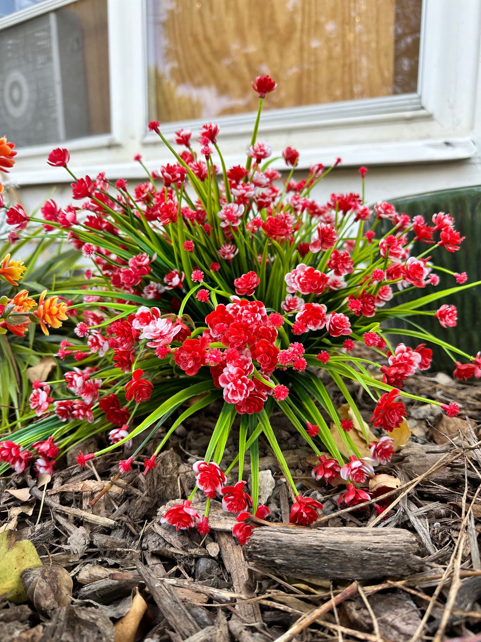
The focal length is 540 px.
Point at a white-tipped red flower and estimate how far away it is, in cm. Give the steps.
Location: (305, 280)
Edge pixels: (284, 279), (327, 281)
Apparent span = √((327 - 284)² + (281 - 279)²) = 43 px
True span ≈ 3.6 cm
Distance from the camera = focal length × true span / apparent span = 540 × 3.6 / 43 = 45.2 cm
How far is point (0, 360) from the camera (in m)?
0.67
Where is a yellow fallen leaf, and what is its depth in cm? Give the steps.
Location: (353, 433)
Edge pixels: (338, 408), (366, 456)
Apparent span = √((366 - 338)² + (456 - 408)²) = 56 px
True span ≈ 5.2 cm
Distance from the camera = focal length × true span / apparent span = 540 × 5.2 / 56 = 50.1 cm
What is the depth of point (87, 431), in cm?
55.6
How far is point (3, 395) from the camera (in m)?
0.63
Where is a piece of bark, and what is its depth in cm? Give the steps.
Location: (335, 552)
Edge pixels: (244, 549), (422, 561)
Apparent span = √((422 - 244)² + (561 - 549)²) = 178 px
True span ≈ 12.5 cm
Distance from the camera = focal length × true span / apparent span = 540 × 12.5 / 178 = 37.9 cm
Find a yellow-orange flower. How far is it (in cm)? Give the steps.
Location: (51, 312)
Edge pixels: (45, 290), (48, 333)
Apparent span = √((48 - 45)² + (333 - 290)²) = 43 px
True span ≈ 3.5 cm
Distance from the camera = focal length × true span / apparent span = 540 × 3.5 / 43 = 44.0 cm
